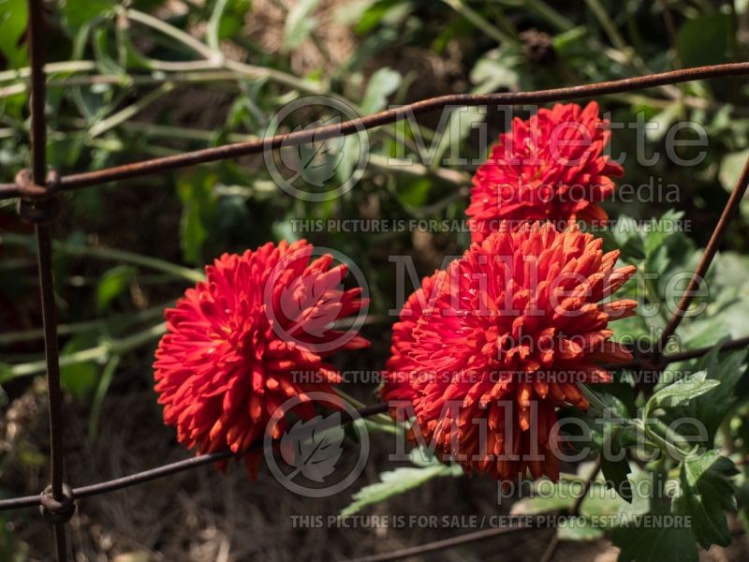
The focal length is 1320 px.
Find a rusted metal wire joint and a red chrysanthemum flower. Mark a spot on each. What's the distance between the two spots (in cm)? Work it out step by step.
Rusted metal wire joint: at (37, 198), depth ≈ 32.3 cm
Red chrysanthemum flower: at (506, 347), depth ≈ 32.2 cm
Difference in the image plane ≈ 12.0 cm
Depth difference = 32.3 - 32.2 = 0.1 cm
Total distance = √(difference in the image plane² + depth difference²) = √(12.0² + 0.1²) = 12.0 cm
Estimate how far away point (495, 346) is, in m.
0.318
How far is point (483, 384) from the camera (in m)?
0.320
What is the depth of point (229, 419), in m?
0.345
